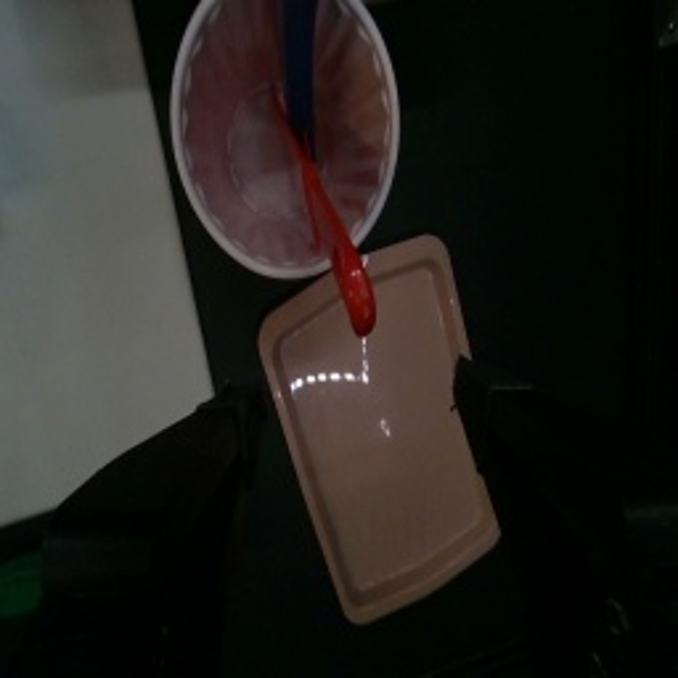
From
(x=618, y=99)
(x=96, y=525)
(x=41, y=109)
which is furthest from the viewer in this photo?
(x=618, y=99)

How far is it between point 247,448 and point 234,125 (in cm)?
18.6

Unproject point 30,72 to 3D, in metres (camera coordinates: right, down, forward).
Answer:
(-0.184, -0.118, 0.243)

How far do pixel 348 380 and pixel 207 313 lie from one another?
10.9cm

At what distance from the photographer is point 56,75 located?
0.246 m

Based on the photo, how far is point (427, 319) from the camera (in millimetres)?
321

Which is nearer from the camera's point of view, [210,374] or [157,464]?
[157,464]

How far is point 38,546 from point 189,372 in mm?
150

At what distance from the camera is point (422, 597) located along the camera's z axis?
0.342 m

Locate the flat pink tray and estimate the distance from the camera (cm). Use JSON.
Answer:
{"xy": [385, 454], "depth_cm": 33.3}

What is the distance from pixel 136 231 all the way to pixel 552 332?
328mm

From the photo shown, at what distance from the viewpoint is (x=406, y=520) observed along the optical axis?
347mm

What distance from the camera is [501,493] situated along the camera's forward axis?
0.117m

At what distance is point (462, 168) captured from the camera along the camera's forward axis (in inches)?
12.06

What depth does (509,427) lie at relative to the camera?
108 mm

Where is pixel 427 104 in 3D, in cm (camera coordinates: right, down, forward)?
(6.1, -12.5, 29.2)

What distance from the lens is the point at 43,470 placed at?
0.293m

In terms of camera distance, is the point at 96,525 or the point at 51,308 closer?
the point at 96,525
